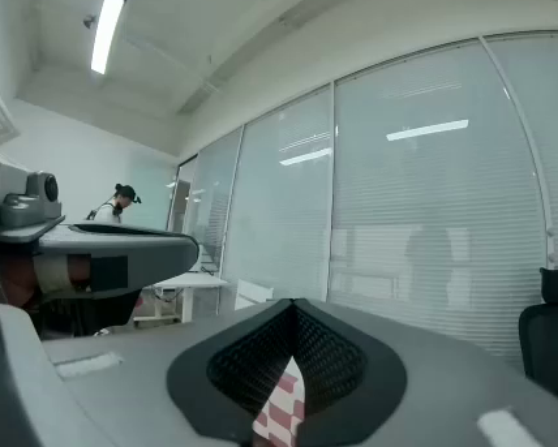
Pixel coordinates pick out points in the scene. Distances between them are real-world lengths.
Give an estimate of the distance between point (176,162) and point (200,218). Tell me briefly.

Going straight from point (176,162) to point (200,218) covers 1.73 m.

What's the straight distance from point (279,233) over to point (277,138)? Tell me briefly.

Between point (279,233) and point (277,138), the distance is 0.79 m.

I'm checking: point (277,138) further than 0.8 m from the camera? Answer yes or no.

yes

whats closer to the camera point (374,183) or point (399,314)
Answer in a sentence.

Of point (374,183) and point (399,314), the camera is closer to point (399,314).

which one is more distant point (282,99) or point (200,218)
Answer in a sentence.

Depth comparison of point (282,99) and point (200,218): the farther is point (200,218).

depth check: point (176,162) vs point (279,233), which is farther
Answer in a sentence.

Measured from the camera, the farther of point (176,162) and point (279,233) is point (176,162).

